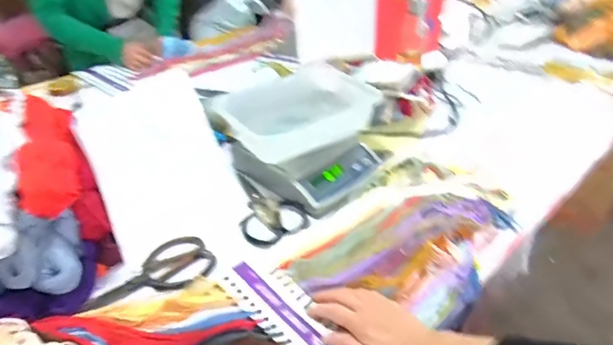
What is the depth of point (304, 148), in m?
0.784
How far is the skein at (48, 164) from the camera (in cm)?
66.1
